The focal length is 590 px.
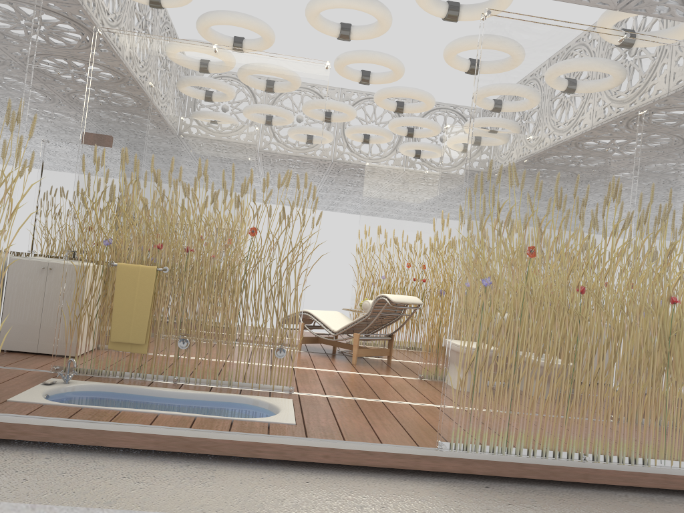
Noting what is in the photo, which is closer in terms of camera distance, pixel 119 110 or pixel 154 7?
pixel 119 110

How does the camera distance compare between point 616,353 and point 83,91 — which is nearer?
point 616,353

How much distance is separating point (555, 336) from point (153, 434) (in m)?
2.36

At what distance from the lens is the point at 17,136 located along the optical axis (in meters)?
3.18

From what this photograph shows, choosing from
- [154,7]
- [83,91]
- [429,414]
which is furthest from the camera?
[83,91]

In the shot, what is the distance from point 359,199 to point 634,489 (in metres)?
10.7

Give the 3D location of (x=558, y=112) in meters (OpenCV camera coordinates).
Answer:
(1.29, -0.86, 3.53)

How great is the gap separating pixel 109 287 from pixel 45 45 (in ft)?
8.89

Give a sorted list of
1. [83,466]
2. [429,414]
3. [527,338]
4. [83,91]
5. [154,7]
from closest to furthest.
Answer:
[83,466] < [527,338] < [429,414] < [154,7] < [83,91]

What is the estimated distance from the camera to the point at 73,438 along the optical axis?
320 cm

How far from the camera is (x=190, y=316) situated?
177 inches

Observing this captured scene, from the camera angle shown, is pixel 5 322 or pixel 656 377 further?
pixel 5 322

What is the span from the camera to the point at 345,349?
7745 mm

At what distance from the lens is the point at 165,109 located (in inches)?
177

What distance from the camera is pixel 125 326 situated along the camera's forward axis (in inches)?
171

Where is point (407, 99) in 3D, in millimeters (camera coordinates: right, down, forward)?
(1090, -2632, 9911)

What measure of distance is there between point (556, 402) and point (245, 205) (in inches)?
102

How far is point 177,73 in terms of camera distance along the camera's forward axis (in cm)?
451

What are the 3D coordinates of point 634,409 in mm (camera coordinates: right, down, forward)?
(1753, 913, 3545)

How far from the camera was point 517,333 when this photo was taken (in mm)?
3473

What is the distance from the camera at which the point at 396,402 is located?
4.67 m

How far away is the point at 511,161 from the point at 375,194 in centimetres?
502

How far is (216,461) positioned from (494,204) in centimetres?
217
